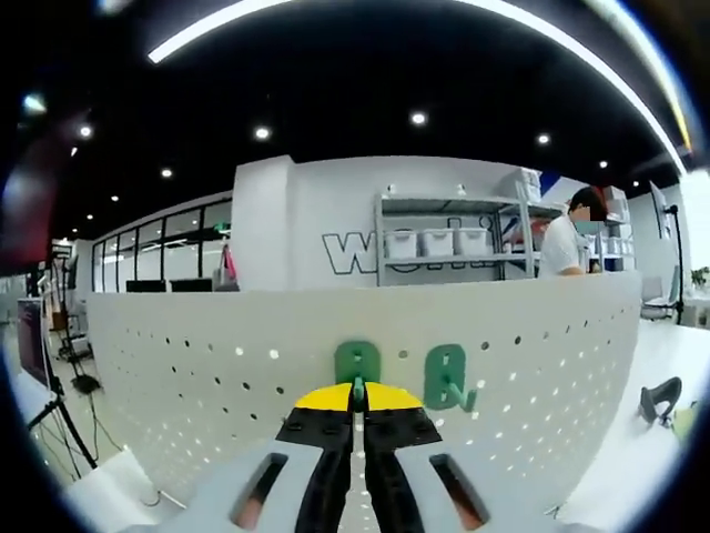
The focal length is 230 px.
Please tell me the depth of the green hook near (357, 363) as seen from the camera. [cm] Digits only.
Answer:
12.5
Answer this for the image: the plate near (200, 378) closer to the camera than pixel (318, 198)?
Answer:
yes
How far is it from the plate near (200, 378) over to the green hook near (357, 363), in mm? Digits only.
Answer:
123
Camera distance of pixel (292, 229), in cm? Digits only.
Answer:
255.5
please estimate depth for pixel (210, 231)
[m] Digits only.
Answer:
3.158
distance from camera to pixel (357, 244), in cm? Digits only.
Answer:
255.8
